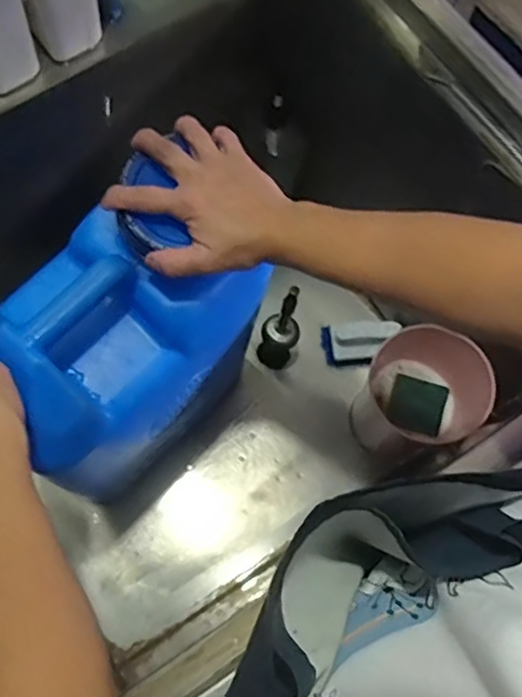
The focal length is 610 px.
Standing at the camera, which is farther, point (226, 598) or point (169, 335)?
point (226, 598)

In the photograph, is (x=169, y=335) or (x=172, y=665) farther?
(x=169, y=335)

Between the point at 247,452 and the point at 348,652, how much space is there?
64.0 cm

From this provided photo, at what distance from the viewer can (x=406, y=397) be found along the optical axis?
2.773 ft

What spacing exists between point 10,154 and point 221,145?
1.328ft

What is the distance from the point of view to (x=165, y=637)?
2.601 ft

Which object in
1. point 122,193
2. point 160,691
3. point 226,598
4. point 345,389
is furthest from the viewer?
point 345,389

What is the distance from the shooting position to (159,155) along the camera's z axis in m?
0.53

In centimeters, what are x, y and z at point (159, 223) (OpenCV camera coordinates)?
(-8.6, -10.3, 52.7)

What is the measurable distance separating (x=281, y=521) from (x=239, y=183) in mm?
520

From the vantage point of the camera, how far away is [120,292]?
0.56m

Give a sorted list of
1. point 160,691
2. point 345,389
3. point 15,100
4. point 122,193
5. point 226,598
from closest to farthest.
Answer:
point 160,691 < point 122,193 < point 15,100 < point 226,598 < point 345,389

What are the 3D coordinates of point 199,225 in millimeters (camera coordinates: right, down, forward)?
(-50, -97, 503)

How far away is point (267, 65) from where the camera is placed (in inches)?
30.61

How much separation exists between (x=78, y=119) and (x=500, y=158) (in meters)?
0.51

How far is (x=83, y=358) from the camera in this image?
0.55 meters

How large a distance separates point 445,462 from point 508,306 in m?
0.55

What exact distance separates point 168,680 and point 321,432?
54.5 centimetres

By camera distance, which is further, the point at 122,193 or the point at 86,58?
the point at 86,58

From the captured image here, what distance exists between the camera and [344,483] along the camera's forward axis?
0.89m

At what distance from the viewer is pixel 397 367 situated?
85.9 centimetres

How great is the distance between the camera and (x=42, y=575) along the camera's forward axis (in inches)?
13.84

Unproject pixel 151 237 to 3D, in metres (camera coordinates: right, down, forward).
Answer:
(-0.093, -0.093, 0.527)
